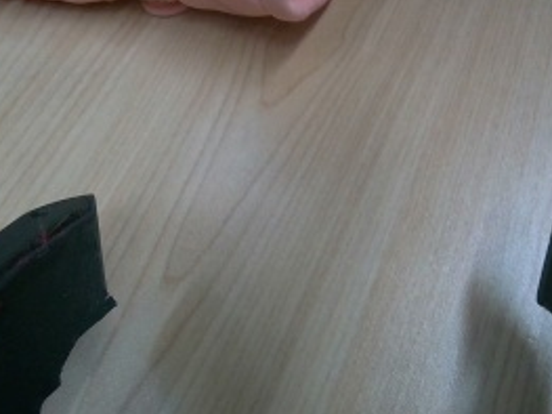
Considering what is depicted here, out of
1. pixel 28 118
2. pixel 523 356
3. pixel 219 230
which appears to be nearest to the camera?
pixel 523 356

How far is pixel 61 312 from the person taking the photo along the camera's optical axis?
3.15 inches

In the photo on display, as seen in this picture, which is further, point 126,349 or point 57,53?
point 57,53

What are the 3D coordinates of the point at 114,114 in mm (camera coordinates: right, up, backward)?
(-51, 29, -142)

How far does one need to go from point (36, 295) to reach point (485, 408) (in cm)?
9.1

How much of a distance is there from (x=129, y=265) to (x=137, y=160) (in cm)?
3.2

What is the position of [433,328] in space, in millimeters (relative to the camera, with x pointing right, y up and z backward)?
(36, -28, -105)

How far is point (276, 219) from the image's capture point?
121mm

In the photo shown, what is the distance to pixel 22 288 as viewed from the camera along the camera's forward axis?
0.069 meters

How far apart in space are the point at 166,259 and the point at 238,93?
0.183 ft

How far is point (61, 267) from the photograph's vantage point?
8.0 centimetres

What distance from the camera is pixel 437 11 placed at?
0.482ft

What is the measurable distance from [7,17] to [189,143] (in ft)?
0.319

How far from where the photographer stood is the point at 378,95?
0.135 m

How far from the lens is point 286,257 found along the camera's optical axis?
11.6 centimetres

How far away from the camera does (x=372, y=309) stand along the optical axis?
0.356 ft

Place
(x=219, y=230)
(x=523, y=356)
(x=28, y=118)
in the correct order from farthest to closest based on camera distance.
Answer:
(x=28, y=118), (x=219, y=230), (x=523, y=356)

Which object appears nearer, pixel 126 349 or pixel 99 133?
pixel 126 349

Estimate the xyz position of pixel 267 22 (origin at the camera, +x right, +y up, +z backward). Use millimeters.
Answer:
(-3, 62, -153)

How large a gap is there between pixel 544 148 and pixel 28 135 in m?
0.152

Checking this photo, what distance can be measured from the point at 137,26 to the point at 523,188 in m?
0.134

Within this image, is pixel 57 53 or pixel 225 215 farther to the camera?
pixel 57 53

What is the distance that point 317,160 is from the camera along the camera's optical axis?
127 mm
